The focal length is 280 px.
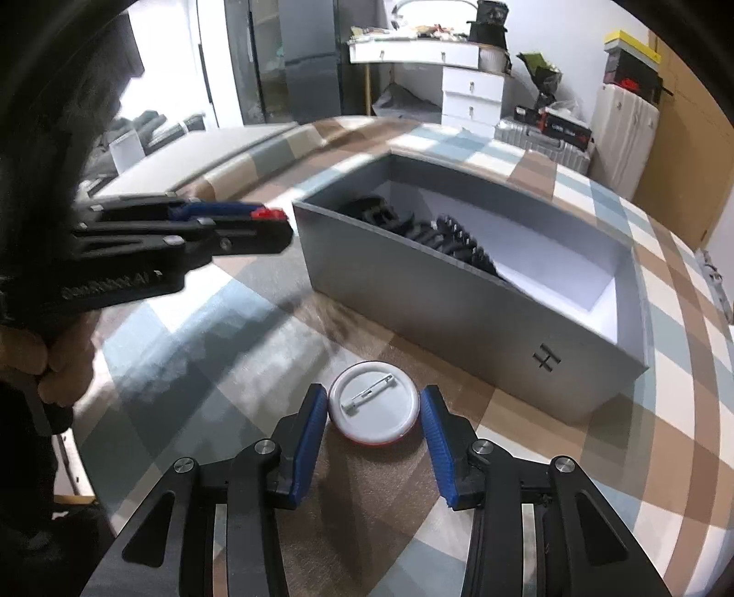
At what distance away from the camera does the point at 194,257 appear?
0.09m

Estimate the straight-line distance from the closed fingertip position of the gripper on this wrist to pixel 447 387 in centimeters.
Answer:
3.7

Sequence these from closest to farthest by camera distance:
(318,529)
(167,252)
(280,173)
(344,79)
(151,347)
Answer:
(167,252), (318,529), (151,347), (280,173), (344,79)

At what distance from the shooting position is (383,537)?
94 millimetres

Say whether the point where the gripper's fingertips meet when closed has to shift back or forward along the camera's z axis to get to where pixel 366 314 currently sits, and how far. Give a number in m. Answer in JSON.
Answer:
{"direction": "forward", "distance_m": 0.032}

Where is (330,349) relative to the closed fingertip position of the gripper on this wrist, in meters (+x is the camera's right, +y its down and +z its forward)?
(-0.025, -0.020, 0.024)

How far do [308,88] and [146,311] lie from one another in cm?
205.5

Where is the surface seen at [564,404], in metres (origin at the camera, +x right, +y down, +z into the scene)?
(0.093, 0.042, 0.113)

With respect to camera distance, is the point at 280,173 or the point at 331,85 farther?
the point at 331,85

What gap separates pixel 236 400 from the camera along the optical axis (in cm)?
13.4

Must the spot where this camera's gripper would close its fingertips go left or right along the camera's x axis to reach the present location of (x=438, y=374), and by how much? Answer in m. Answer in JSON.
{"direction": "right", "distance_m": 0.032}

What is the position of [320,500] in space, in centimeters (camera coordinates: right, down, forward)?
(-2.4, 8.0, 10.5)

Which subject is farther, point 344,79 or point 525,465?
point 344,79

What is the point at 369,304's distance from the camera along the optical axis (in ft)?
0.50

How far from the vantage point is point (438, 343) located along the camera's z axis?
141mm

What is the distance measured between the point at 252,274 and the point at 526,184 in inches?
12.96

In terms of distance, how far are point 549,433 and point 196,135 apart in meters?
0.71

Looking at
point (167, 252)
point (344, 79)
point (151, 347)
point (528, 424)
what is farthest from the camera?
point (344, 79)

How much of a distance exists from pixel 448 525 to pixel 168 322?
0.21 metres

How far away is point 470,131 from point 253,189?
1.48m

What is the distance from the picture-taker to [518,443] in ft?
0.39

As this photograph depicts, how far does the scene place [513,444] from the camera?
0.385 feet

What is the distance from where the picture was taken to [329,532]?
96mm

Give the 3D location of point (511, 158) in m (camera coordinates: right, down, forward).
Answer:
(0.210, -0.249, 0.350)

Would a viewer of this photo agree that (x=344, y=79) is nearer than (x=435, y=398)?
No

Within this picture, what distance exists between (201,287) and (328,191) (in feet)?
0.40

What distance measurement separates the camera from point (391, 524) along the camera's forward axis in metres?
0.10
